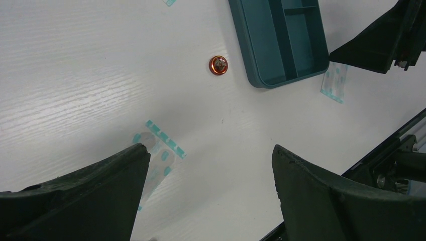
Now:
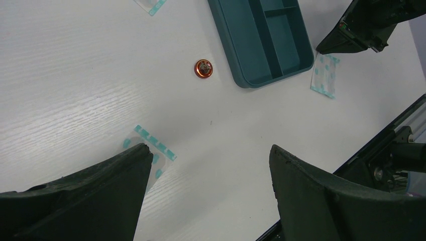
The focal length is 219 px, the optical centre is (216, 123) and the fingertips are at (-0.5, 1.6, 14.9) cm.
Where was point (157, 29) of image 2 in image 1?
[174, 21]
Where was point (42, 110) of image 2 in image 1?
[52, 99]
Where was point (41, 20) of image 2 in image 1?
[55, 3]
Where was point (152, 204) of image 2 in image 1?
[159, 201]
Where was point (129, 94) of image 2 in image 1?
[141, 87]
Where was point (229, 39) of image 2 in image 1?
[247, 36]
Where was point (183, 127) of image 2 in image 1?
[194, 124]
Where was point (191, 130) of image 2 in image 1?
[202, 128]
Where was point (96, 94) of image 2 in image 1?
[108, 85]
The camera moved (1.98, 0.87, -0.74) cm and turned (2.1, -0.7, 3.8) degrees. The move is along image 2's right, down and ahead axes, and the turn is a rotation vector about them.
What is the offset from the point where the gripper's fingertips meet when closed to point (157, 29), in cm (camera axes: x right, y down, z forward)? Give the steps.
Same point in image 1: (174, 21)
Lens distortion: small
Without the rotation = (174, 21) rotated by (-2.1, 0.7, -3.8) degrees = (171, 34)
Shift in x = 171 − 157 = 14 px
Pixels from centre = 171 − 216 = -45 px
Depth = (focal length × move right − pixels from centre × move ahead) ÷ shift = (219 × 1.98 − (-45) × (-0.74)) ÷ 14 = (433.62 − 33.3) ÷ 14 = 400.32 ÷ 14 = 28.6 cm
Right of the camera = (x − centre x) × depth ÷ focal length = (157 − 216) × 28.6 ÷ 219 = -7.7 cm
Down from the camera = (y − centre y) × depth ÷ focal length = (29 − 123) × 28.6 ÷ 219 = -12.3 cm
From the fingertips = (right, down, depth) − fingertips = (-7.7, -12.3, 28.6) − (-0.5, 1.6, 14.9) = (-7.2, -13.9, 13.7) cm
Would closing now pinch that exact spot? no
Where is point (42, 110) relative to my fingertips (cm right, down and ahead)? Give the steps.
Same point in image 1: (52, 99)
Lens distortion: small
Without the rotation = (52, 99) rotated by (-2.1, 0.7, -3.8) degrees = (56, 118)
Shift in x = 56 − 42 = 14 px
Pixels from centre = 56 − 216 = -160 px
Depth = (focal length × move right − pixels from centre × move ahead) ÷ shift = (219 × 1.98 − (-160) × (-0.74)) ÷ 14 = (433.62 − 118.4) ÷ 14 = 315.22 ÷ 14 = 22.5 cm
Right of the camera ≈ -18.1 cm
Down from the camera ≈ -1.3 cm
From the fingertips = (right, down, depth) − fingertips = (-18.1, -1.3, 22.5) − (-0.5, 1.6, 14.9) = (-17.6, -2.9, 7.6) cm
Would closing now pinch that exact spot? no
